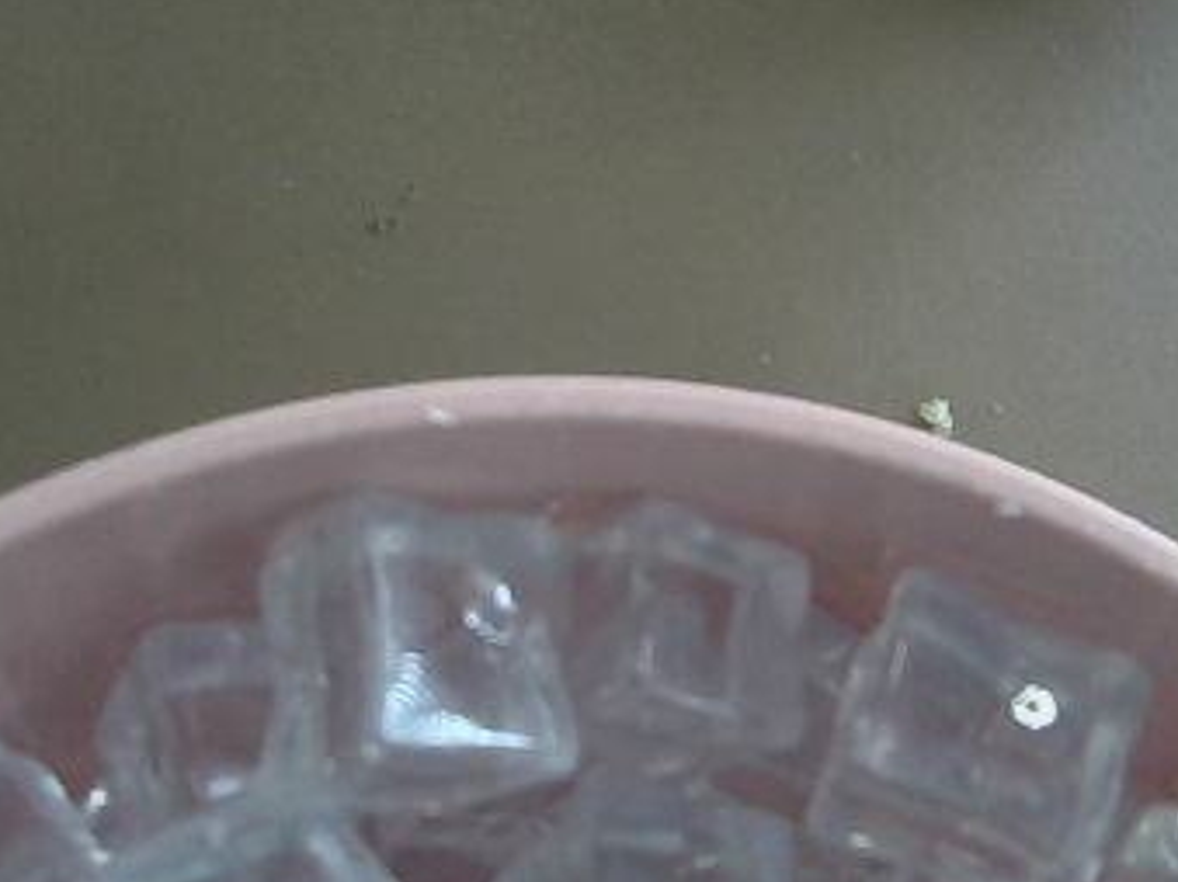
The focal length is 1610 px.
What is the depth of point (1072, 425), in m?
0.239
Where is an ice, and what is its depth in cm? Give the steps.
Position in the image: (915, 786)
Endpoints: (842, 694), (1116, 813)
Size in the image = √((1116 - 842)² + (813 - 694)²) = 299 px
Physical size ≈ 3.0 cm
Distance = focal length · physical size / size in the image = 1610 · 3.0 / 299 = 16.2 cm
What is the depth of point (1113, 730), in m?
0.171
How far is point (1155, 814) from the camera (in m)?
0.168
